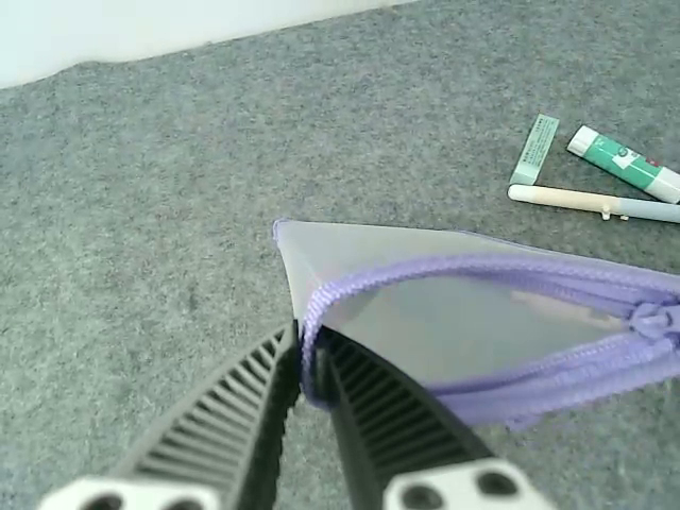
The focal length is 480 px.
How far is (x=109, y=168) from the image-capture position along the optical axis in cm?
37.5

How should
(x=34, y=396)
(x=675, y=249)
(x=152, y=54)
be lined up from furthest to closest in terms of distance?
(x=152, y=54) → (x=675, y=249) → (x=34, y=396)

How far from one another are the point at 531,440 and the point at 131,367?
9.60 inches

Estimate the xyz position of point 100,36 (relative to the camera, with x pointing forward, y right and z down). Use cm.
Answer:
(41.4, -20.4, -18.8)

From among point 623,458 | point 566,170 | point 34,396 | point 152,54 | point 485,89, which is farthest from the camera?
point 152,54

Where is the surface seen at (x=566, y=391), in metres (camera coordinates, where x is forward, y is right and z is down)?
(0.177, 0.084, 0.050)

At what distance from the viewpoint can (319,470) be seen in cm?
27.1

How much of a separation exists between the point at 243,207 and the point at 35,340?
0.161 metres

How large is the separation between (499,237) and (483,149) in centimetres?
7.8

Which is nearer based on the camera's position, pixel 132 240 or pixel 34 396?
pixel 34 396

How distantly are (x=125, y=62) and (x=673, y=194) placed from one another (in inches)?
17.81

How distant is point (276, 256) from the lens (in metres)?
0.334

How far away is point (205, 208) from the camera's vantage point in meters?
0.355

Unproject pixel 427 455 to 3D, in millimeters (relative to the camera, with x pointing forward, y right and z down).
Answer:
(84, 16, 35)

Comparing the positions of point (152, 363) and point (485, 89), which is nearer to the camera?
point (152, 363)

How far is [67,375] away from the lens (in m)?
0.300

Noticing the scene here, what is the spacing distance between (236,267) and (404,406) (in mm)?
249

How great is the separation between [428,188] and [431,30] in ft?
0.571

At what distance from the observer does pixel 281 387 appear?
0.110 meters

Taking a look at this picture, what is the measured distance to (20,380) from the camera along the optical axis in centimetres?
30.0

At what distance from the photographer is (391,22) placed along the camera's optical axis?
442 millimetres

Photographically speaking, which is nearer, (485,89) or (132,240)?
(132,240)

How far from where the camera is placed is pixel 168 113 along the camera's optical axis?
40.0 cm
